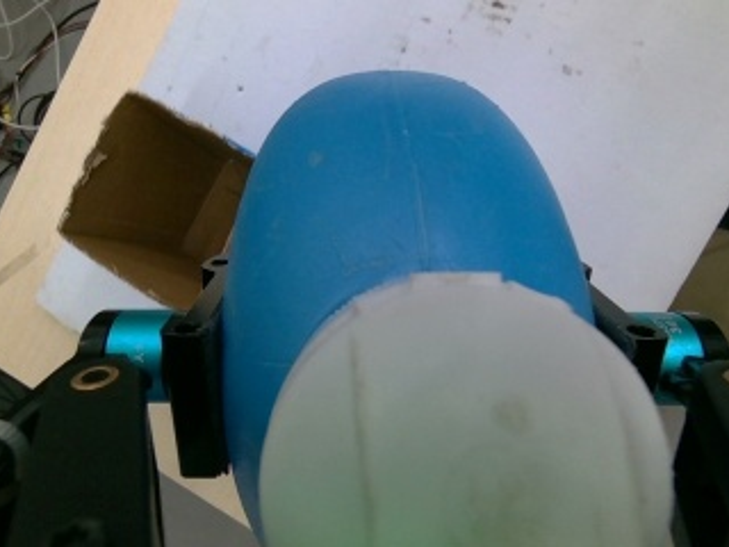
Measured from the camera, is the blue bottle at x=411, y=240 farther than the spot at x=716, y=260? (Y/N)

N

